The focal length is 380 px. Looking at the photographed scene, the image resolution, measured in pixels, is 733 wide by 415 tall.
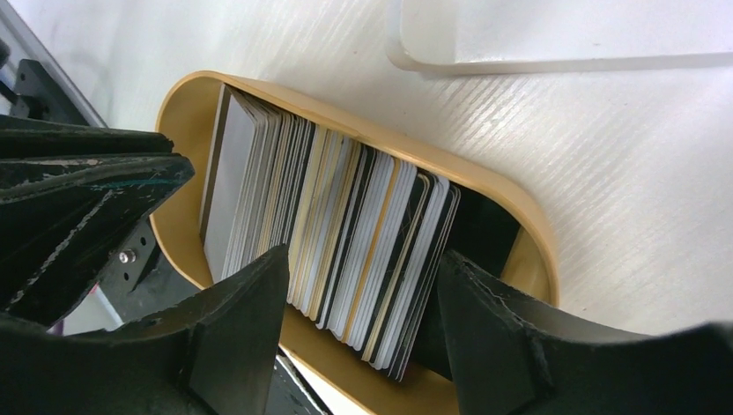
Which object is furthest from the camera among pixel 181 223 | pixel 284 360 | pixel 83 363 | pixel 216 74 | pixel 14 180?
pixel 284 360

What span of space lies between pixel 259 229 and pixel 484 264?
3.84 inches

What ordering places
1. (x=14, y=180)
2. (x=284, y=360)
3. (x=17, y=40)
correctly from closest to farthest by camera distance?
(x=14, y=180)
(x=284, y=360)
(x=17, y=40)

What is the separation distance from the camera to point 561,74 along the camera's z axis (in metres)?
0.137

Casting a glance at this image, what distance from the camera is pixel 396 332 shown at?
0.495ft

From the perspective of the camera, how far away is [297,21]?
186mm

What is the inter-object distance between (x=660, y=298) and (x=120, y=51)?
1.068 ft

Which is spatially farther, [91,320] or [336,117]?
[91,320]

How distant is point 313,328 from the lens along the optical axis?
0.174 meters

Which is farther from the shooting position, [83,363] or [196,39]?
[196,39]

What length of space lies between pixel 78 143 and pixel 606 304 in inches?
8.05

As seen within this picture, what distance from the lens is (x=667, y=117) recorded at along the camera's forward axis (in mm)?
125

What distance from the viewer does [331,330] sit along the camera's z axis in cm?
16.8

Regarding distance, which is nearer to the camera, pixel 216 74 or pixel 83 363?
pixel 83 363

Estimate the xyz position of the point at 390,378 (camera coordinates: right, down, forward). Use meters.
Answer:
(0.010, 0.070, 0.155)

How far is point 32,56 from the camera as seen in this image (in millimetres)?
306

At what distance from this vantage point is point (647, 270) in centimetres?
13.5

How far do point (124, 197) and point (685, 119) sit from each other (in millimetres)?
199

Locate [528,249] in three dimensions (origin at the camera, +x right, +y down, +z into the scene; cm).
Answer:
(5.8, 1.5, 13.7)

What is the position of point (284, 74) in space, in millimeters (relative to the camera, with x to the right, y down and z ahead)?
(-42, -68, 194)

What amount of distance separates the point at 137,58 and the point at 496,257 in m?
0.252

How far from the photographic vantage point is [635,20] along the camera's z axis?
0.111m

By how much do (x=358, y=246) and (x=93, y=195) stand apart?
3.82 inches
